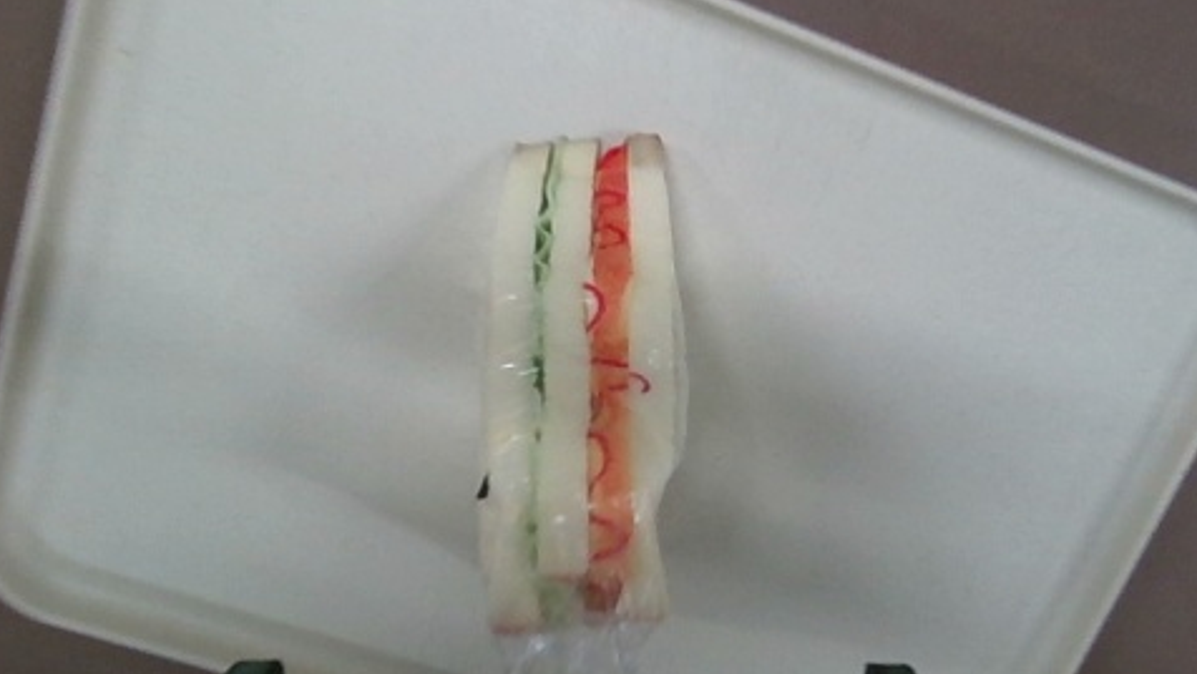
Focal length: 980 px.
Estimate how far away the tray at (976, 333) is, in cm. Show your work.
True span ≈ 38.2 cm
Edge pixels: (37, 168), (1111, 604)
Apparent span = √((1111 − 37)² + (604 − 168)²) = 1159 px
Distance from the camera = focal length × true span / apparent span = 980 × 38.2 / 1159 = 32.3 cm
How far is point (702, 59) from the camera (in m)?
0.29
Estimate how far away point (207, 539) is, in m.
0.33
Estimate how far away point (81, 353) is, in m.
0.31
